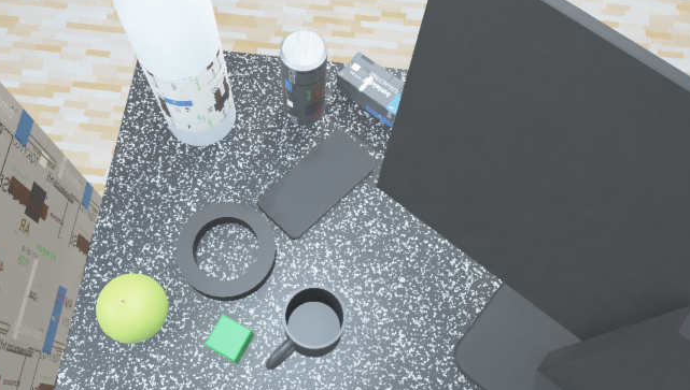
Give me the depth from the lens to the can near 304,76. 66.8 centimeters
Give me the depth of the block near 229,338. 63.9 centimeters
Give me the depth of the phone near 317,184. 74.1 centimeters
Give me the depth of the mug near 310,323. 68.3 centimeters
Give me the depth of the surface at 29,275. 113.1 centimeters
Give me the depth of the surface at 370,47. 175.9 centimeters
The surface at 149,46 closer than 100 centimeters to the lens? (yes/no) Yes
